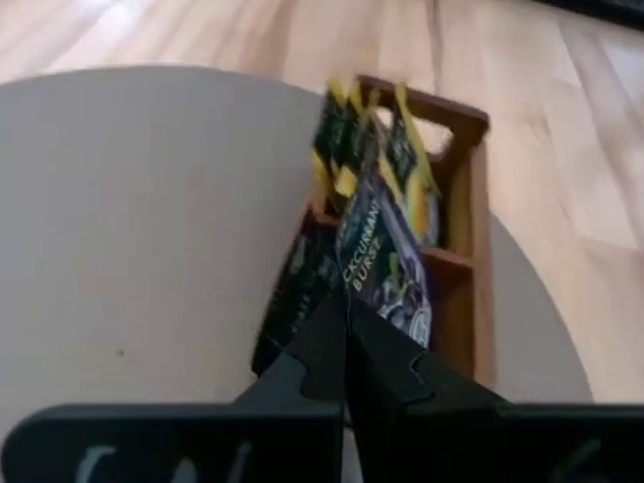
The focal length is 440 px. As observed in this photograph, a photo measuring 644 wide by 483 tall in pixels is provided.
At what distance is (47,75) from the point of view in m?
0.26

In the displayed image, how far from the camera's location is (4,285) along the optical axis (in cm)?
17.4

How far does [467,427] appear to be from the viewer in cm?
4.1

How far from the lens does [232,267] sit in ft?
0.67

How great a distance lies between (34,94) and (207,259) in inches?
5.99

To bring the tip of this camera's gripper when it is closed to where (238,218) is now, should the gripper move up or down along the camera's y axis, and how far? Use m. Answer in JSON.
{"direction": "up", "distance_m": 0.032}

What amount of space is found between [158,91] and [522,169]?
24.3 centimetres

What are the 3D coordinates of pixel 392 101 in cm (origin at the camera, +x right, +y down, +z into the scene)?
(3.2, -6.5, 20.2)

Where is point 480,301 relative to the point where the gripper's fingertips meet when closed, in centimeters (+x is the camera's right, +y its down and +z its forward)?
(5.2, 0.2, 5.1)

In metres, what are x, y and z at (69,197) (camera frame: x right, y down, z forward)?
(-0.124, -0.021, 0.206)

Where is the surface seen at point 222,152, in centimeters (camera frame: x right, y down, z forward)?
(-5.7, -5.1, 24.7)

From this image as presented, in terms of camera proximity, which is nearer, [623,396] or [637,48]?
[623,396]

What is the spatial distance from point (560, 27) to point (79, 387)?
53.2 cm

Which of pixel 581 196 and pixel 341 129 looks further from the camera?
pixel 581 196

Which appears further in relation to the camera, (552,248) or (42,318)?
(552,248)

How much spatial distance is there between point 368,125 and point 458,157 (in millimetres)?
62

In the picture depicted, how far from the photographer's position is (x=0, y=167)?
20.8 centimetres

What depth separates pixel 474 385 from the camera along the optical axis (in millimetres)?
64

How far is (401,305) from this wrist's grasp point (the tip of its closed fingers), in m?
0.03

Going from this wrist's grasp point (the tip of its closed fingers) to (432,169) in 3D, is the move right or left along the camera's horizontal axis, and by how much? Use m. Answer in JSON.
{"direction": "right", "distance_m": 0.051}

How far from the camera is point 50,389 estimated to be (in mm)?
154

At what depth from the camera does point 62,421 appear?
0.03 metres

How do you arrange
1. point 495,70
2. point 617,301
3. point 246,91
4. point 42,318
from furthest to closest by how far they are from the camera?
point 495,70 > point 246,91 > point 617,301 > point 42,318

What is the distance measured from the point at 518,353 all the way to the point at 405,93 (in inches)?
5.27

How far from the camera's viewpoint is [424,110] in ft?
0.68

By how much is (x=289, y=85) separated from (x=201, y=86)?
5.9 centimetres

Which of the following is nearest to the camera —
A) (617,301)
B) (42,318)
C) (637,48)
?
(42,318)
